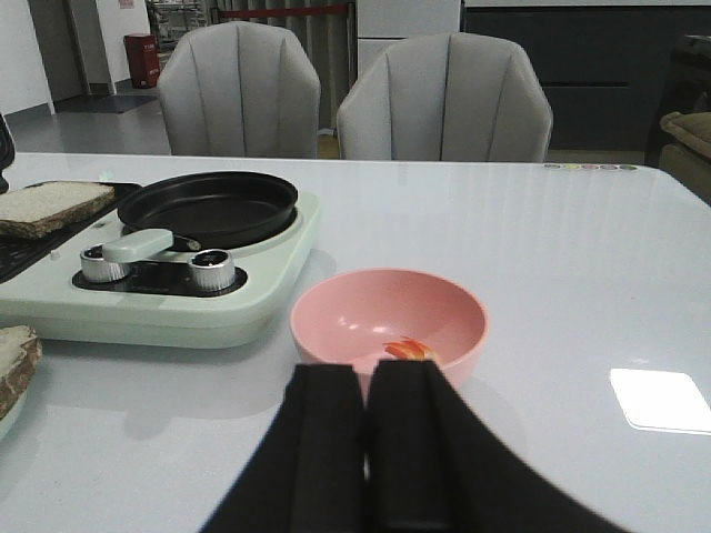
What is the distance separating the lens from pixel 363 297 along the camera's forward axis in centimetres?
42.1

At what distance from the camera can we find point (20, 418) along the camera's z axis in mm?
364

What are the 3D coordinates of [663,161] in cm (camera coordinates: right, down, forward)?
(86.5, -25.6, 153.4)

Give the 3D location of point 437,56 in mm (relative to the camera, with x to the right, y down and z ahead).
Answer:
(198, -464, 1289)

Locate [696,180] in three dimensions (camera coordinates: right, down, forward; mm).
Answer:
(858, -183, 1378)

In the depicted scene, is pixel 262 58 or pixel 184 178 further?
pixel 262 58

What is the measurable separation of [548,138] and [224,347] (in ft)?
3.14

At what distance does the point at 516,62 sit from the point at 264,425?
109.0 centimetres

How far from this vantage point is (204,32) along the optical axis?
1.69 meters

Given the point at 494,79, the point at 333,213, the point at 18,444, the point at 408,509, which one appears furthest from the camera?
the point at 494,79

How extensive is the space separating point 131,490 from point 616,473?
277mm

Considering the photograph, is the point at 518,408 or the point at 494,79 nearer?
the point at 518,408

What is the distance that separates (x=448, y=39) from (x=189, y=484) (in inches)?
47.70

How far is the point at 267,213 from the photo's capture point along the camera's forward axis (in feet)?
1.78

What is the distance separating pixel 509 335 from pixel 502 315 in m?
0.03

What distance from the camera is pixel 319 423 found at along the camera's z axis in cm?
9.1

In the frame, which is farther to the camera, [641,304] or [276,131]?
[276,131]

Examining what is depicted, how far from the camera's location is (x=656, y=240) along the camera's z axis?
1.989 ft

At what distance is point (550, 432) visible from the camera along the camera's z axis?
0.35 meters

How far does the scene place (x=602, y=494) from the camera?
30.5cm

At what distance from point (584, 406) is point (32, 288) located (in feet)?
1.31

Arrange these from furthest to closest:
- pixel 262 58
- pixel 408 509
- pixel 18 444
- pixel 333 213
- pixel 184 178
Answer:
pixel 262 58 → pixel 333 213 → pixel 184 178 → pixel 18 444 → pixel 408 509

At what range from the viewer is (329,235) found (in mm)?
634
